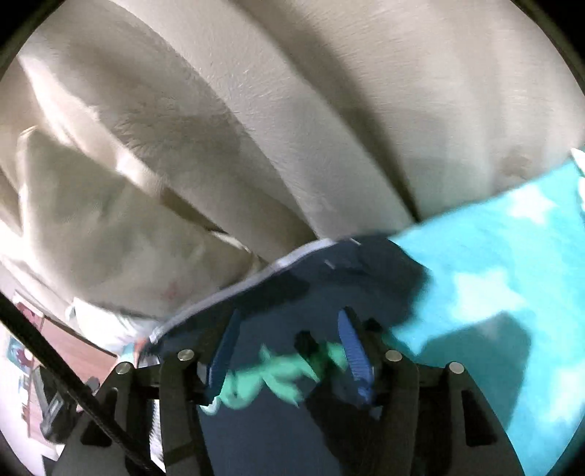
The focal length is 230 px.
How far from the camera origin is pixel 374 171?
138 mm

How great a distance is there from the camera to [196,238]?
18.0 cm

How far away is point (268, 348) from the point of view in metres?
0.191

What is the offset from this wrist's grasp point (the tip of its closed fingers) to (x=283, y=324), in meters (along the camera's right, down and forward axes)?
(-0.006, 0.029, 0.065)

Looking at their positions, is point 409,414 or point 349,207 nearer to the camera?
point 409,414

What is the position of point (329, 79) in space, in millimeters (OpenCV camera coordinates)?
(21, -90, 92)

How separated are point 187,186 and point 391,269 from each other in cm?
16.7

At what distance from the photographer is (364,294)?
16.9 centimetres

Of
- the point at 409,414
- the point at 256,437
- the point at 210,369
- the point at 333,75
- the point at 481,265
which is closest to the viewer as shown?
the point at 409,414

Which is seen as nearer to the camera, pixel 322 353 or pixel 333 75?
pixel 333 75

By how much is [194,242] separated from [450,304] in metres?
0.203

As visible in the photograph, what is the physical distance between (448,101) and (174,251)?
227mm

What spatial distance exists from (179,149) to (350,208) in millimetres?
134

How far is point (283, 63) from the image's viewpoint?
0.081m

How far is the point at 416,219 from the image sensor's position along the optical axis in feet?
0.586

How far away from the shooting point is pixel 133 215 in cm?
12.8

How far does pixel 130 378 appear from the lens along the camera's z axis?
54mm

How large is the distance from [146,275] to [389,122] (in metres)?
0.216

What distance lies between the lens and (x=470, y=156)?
0.117m

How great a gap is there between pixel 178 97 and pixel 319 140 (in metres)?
0.093

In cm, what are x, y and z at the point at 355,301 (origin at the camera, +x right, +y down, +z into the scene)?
(5.2, 4.0, 17.0)

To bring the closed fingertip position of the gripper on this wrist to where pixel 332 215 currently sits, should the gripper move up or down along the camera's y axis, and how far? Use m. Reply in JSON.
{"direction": "up", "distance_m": 0.065}

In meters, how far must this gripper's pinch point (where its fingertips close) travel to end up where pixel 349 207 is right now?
0.092

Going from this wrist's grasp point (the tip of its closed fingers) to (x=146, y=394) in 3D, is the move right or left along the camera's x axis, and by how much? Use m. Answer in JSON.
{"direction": "left", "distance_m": 0.053}

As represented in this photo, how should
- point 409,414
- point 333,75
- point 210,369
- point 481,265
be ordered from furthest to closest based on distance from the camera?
1. point 481,265
2. point 333,75
3. point 210,369
4. point 409,414

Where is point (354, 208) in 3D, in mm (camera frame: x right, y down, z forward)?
(51, -33, 167)

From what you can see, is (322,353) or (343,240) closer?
(322,353)
